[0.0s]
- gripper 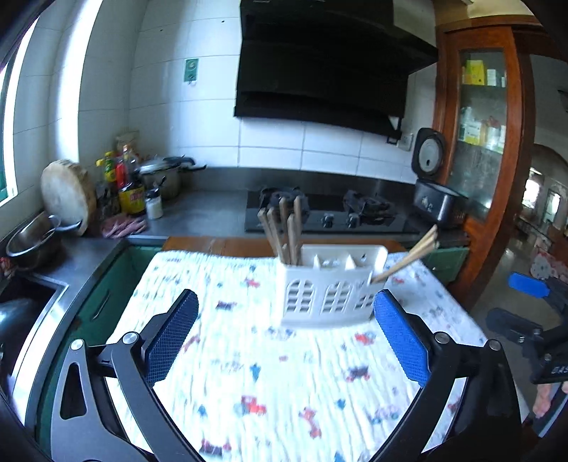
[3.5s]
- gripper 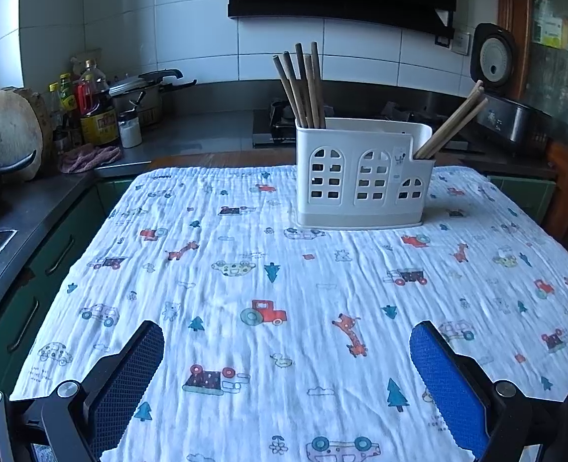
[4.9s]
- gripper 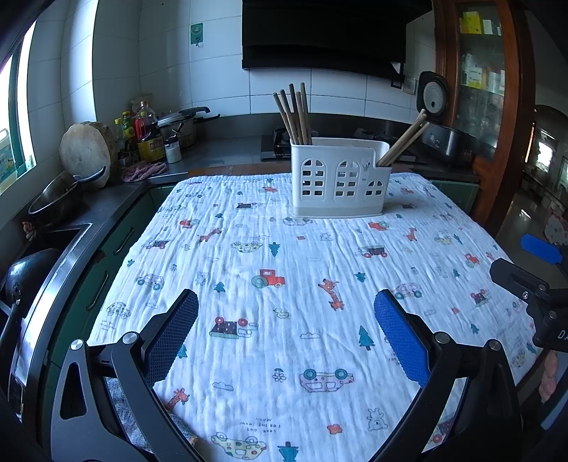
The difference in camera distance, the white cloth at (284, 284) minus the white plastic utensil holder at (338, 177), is -8.4 cm.
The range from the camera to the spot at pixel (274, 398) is 16.7 cm.
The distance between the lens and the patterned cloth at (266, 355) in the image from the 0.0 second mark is 31.4 cm.
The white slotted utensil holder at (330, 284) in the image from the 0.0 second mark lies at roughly 32.5 cm from the camera.
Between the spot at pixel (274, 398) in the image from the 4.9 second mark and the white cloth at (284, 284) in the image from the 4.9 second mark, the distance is 15.1 cm.
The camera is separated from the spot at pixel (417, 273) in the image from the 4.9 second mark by 29.1 cm.
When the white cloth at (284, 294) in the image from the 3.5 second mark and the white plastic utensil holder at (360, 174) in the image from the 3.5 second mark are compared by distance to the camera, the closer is the white cloth.
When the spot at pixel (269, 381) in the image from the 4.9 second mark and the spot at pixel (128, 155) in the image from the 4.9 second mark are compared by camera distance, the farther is the spot at pixel (128, 155) in the image from the 4.9 second mark.
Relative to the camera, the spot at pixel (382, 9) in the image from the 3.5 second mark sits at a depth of 89.7 cm.
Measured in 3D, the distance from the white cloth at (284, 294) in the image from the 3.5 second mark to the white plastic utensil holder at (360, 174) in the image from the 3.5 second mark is 18.1 cm.
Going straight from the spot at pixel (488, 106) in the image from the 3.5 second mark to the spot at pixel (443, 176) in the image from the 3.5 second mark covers 62.1 cm.
